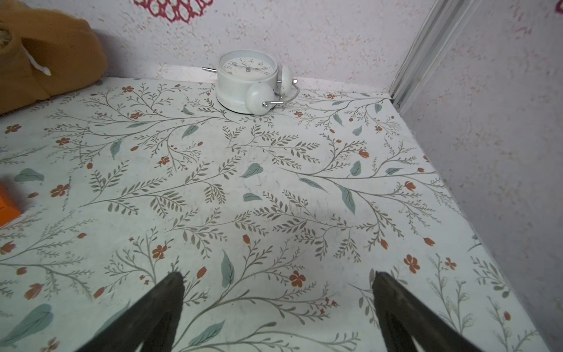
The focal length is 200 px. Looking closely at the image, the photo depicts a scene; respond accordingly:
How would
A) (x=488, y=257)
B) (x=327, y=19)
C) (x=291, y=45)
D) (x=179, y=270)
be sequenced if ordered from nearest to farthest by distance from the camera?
(x=179, y=270) < (x=488, y=257) < (x=327, y=19) < (x=291, y=45)

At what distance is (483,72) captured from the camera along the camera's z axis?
0.294m

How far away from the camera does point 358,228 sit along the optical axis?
0.233 meters

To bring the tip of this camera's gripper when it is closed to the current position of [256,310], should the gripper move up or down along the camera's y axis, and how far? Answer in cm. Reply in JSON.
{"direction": "down", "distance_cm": 6.5}

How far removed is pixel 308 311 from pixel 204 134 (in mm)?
252

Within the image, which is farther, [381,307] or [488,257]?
[488,257]

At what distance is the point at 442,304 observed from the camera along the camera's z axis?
0.194 meters

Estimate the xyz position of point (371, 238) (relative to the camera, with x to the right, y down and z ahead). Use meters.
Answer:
(0.106, 0.071, 0.227)

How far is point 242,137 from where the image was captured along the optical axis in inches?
11.95

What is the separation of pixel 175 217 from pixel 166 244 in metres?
0.029

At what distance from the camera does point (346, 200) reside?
25.4cm

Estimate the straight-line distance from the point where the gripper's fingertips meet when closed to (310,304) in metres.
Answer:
0.112

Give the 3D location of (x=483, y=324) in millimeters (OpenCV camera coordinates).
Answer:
(194, 135, 186)

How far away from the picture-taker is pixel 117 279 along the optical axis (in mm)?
179

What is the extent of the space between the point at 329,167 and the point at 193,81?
29.6 cm

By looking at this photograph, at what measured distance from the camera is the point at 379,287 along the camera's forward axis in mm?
90

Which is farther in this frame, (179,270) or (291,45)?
(291,45)

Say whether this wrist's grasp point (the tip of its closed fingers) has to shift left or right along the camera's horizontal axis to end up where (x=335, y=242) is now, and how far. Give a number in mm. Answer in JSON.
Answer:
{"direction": "right", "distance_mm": 61}

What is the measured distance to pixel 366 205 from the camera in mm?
252

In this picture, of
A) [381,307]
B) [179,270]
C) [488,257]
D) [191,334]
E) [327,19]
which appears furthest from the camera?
[327,19]

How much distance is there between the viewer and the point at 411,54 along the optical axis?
0.388m

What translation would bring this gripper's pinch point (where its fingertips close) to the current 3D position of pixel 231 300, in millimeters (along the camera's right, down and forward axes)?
(-45, 58, 83)

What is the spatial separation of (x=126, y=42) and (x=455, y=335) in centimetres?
52.4

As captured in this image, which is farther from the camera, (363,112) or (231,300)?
(363,112)

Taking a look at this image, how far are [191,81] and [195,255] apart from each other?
1.051 ft

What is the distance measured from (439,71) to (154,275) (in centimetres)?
52.7

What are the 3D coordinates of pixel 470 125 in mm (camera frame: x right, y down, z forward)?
(304, -69, 312)
